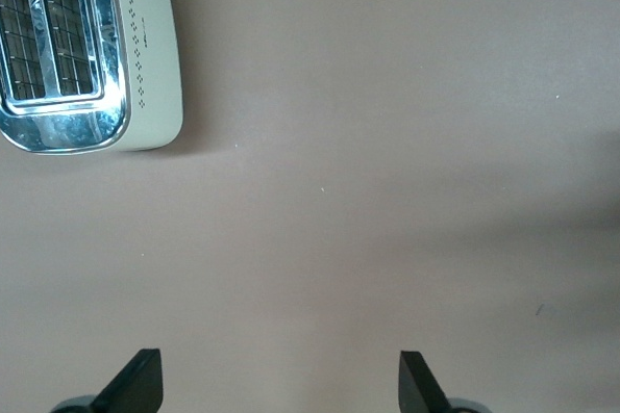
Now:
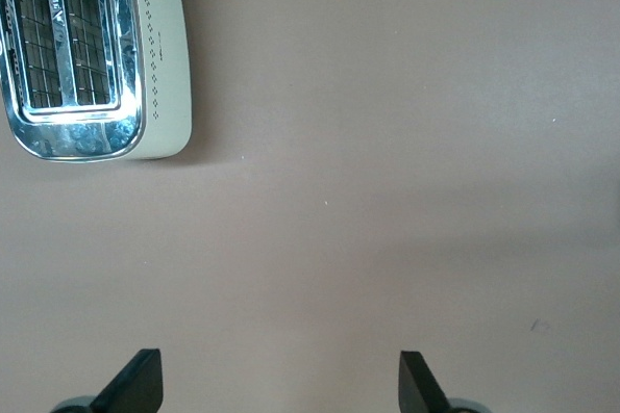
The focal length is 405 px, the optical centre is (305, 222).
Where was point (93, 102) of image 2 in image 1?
[77, 92]
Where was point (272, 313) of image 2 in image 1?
[271, 303]
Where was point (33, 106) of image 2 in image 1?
[17, 98]
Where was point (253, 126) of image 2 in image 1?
[246, 113]
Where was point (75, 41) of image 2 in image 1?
[56, 29]
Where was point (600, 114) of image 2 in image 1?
[606, 89]
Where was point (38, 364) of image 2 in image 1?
[41, 359]
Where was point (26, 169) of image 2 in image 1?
[20, 164]
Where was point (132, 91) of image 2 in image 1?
[115, 79]
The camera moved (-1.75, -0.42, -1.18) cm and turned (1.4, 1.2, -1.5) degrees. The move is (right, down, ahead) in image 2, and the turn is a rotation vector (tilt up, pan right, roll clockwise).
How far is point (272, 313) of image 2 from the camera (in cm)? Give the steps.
Same point in image 1: (271, 303)
Lens distortion: small
Without the rotation = (271, 303) rotated by (-1.4, -1.2, 1.5) degrees = (260, 312)
Shift in x = 260 − 272 = -12 px
Pixels from centre = 260 − 305 = -45 px
Depth = (focal length × move right − pixels from centre × move ahead) / shift = (405 × (-1.75) − (-45) × (-1.18)) / (-12) = (-708.75 − 53.1) / (-12) = -761.85 / (-12) = 63.5 cm
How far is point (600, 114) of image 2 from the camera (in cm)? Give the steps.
Same point in image 1: (606, 89)
Lens distortion: small
Without the rotation = (606, 89) rotated by (-1.4, -1.2, 1.5) degrees = (594, 109)
Shift in x = 594 − 600 = -6 px, too small to triangulate
Estimated depth ≈ 55.9 cm
